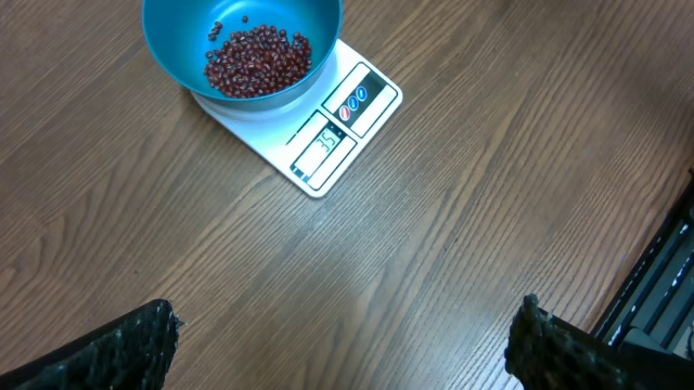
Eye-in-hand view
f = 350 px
Along the optical axis, the spot at 413,17 is offset behind the spot at 499,355 by 6.3 cm.
In this photo, of the spot at 381,50 and the spot at 499,363, the more distant one is the spot at 381,50.
The segment joining the spot at 499,363 and the spot at 413,17 has a length of 39.5 cm.
From where the picture was taken, the spot at 75,68 is about 38.3 cm away.
The spot at 111,59 lies at roughly 38.7 cm from the camera.
